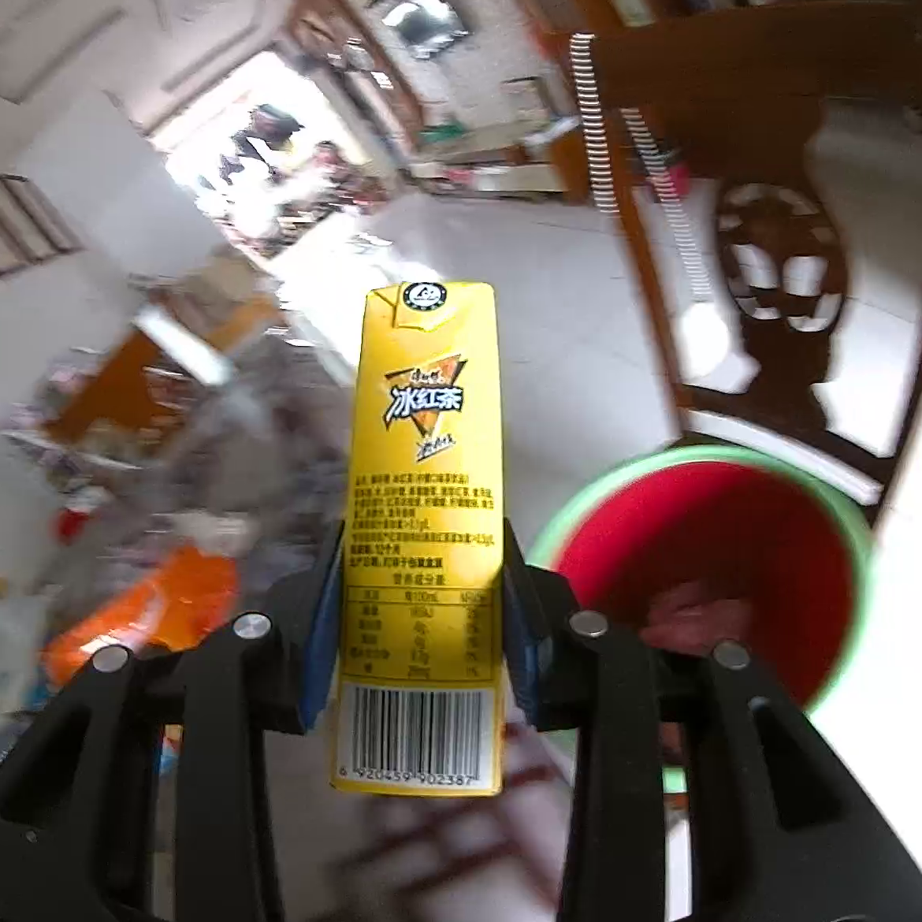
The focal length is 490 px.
[request] I'm curious how wide the upright yellow iced-tea carton near <424, 468> is. [centimeters]
[reply] 3.5cm.
[request] The upright yellow iced-tea carton near <424, 468> vs the dark carved wooden chair near <778, 271>, which is nearer the lens?
[reply] The upright yellow iced-tea carton.
